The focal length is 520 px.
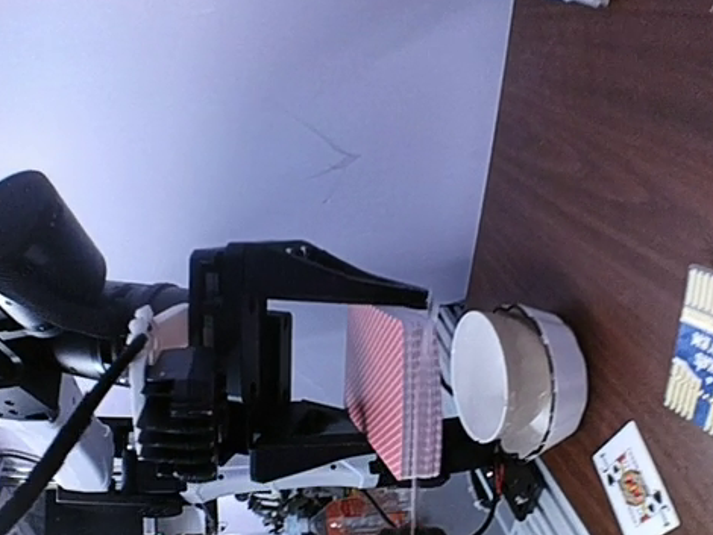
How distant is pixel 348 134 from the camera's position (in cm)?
57.7

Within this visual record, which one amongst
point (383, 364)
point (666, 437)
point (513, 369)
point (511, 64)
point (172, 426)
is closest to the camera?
point (172, 426)

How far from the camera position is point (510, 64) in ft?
1.623

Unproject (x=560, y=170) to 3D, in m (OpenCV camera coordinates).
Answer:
(0.177, -0.086, 0.421)

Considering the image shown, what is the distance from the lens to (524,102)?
1.552 ft

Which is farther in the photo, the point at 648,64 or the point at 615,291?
the point at 615,291

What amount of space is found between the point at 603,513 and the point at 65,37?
0.699 metres

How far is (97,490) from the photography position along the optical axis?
1.321 feet

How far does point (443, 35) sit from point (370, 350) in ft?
1.443

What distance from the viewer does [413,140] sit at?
23.20 inches

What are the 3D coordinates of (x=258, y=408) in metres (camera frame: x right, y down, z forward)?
(-0.049, 0.069, 0.245)

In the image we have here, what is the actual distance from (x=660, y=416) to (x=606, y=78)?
25.7 cm

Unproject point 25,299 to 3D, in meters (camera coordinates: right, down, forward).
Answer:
(-0.146, 0.013, 0.194)

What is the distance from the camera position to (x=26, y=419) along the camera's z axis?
0.267 metres

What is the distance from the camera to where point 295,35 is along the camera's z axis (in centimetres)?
51.5

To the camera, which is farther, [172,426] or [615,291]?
[615,291]

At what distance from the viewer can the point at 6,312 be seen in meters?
0.212

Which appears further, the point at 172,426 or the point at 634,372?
the point at 634,372

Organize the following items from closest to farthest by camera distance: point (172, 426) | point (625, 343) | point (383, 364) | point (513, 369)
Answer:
point (172, 426)
point (383, 364)
point (625, 343)
point (513, 369)

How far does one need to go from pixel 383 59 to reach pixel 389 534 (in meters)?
0.533

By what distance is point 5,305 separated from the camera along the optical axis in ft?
0.663

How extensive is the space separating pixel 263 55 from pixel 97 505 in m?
0.481

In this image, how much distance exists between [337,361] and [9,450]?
56.1 centimetres
